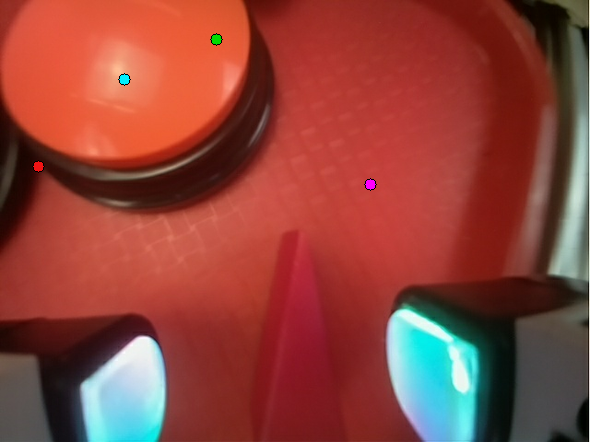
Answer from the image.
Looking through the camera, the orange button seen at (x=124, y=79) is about 75 mm away.
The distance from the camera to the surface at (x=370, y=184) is 114 mm.
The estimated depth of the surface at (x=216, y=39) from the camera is 79 mm.
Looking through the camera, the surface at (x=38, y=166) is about 103 mm away.
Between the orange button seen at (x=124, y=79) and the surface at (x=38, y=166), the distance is 57 mm.
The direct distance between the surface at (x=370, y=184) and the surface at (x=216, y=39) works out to 71 mm.
